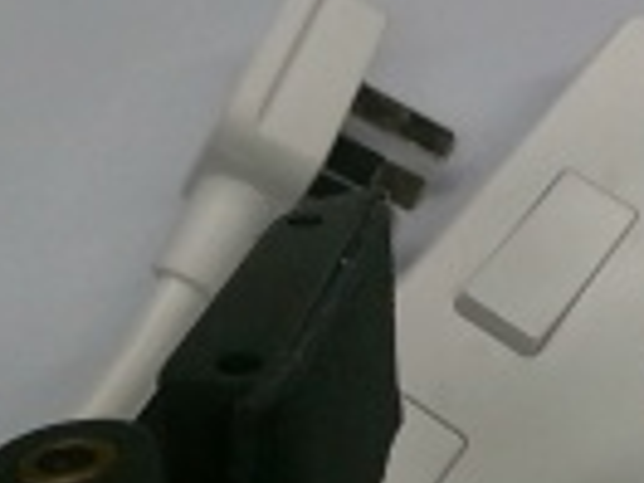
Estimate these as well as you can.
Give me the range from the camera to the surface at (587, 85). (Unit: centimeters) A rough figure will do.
Close to 17 centimeters.

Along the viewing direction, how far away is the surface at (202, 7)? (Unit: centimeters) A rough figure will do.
The surface at (202, 7) sits about 22 centimeters away.

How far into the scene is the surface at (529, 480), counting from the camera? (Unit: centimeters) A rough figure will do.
Depth: 14 centimeters.

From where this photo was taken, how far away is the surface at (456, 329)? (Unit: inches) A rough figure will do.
6 inches.

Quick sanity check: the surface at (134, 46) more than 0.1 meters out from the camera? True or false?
true

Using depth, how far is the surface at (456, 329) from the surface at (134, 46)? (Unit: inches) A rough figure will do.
About 4 inches.

